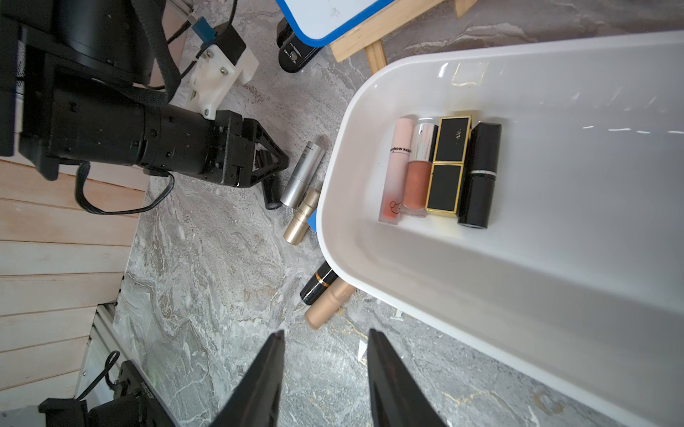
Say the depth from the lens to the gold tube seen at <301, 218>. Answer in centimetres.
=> approx. 27.0 centimetres
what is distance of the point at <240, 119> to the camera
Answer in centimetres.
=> approx. 22.1 centimetres
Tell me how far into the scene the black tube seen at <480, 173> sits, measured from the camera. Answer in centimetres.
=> approx. 17.8 centimetres
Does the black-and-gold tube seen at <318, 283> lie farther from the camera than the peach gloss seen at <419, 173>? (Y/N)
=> Y
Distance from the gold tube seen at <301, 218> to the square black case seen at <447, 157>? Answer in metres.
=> approx. 0.156 metres
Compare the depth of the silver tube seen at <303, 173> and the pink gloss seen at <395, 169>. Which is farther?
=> the silver tube
